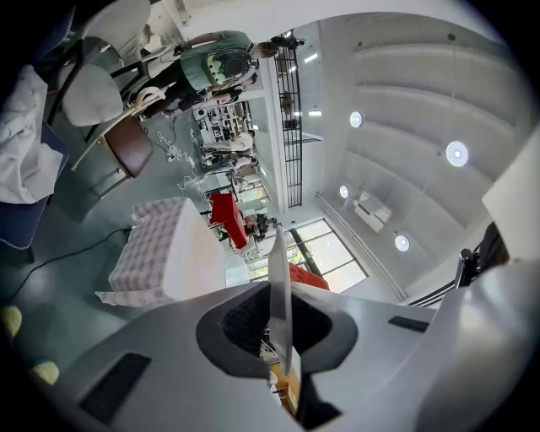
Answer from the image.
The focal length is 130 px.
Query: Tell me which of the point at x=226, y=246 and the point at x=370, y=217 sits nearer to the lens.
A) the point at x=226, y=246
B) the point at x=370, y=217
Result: A
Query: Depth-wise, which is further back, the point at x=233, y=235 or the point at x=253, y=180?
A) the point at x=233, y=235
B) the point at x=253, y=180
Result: B
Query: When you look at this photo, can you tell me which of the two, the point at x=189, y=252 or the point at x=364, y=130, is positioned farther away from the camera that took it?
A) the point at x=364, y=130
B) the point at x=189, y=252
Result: A
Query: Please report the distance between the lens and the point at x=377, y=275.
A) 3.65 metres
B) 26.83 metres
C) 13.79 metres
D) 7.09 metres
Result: A
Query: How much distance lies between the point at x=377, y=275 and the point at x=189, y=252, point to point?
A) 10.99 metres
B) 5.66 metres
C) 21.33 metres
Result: B
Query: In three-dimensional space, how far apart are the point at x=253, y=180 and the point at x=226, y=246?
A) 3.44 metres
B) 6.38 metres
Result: B
